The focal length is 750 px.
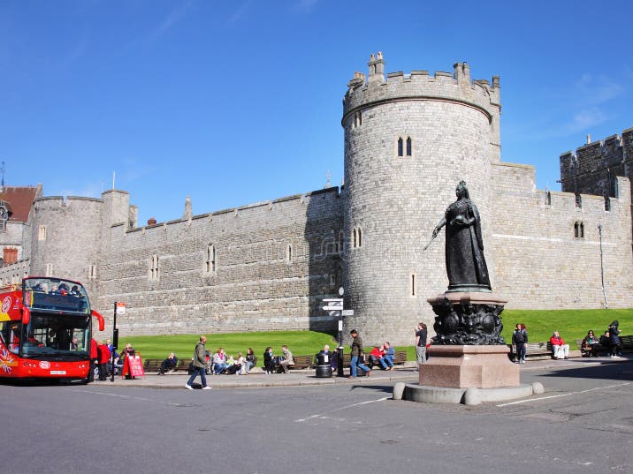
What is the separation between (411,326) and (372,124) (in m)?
8.26

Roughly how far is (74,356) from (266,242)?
19.6 metres

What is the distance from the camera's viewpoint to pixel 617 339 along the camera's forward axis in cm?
2284

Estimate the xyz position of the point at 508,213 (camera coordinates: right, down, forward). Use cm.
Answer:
(892, -111, 3490)

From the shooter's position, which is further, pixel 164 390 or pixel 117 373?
pixel 117 373

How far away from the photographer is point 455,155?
2980 centimetres

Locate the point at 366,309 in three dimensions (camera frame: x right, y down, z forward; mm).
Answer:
(1951, 2831, 29356)

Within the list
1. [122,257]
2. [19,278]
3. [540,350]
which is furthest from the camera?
[19,278]

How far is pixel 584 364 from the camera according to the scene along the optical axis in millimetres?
20199

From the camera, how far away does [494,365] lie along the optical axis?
12205mm

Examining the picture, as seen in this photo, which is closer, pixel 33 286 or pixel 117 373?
pixel 33 286

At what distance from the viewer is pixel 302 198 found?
37497mm

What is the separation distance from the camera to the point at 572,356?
24550 mm

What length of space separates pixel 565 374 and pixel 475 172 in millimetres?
15081

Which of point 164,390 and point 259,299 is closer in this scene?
point 164,390

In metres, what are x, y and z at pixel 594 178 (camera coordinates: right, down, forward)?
(15.69, -3.29, 42.50)

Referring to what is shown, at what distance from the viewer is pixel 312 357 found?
81.8ft

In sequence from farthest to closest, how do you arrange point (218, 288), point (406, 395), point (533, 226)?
1. point (218, 288)
2. point (533, 226)
3. point (406, 395)

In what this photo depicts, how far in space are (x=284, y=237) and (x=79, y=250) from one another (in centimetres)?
1905

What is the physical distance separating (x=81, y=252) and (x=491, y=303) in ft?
140

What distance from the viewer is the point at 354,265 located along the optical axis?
99.1 ft

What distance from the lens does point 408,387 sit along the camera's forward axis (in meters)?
12.7

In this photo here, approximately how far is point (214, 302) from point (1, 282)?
1289 inches
